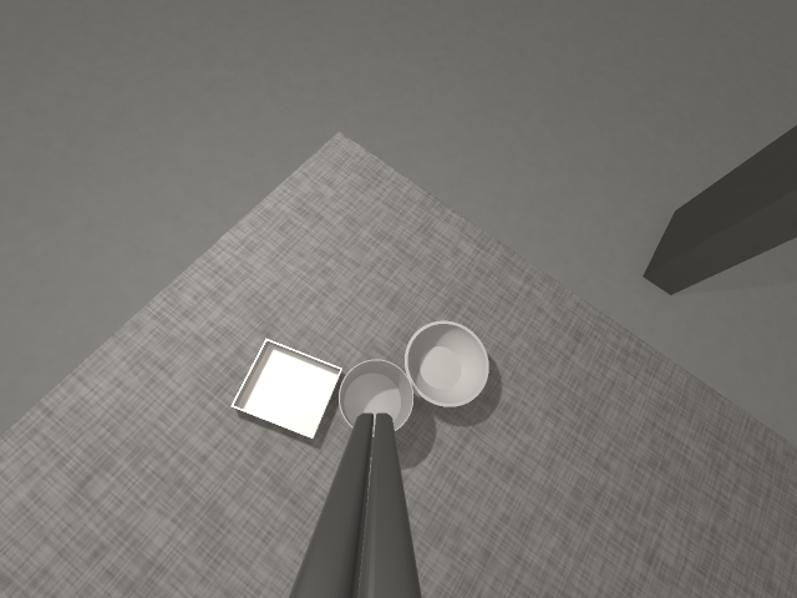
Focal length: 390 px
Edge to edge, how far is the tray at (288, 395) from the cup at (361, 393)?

0.4 inches.

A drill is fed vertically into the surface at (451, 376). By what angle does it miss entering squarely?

1°.

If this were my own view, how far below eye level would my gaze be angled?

68°.

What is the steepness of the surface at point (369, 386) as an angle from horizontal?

0°.

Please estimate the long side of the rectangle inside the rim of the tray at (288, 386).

3.9 inches.

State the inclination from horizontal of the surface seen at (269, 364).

0°.

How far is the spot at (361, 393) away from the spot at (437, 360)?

4.4 inches.

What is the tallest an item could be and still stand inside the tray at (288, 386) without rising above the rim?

0.8 inches.

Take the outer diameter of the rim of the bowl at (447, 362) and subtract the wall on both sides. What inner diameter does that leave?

4.0 inches.

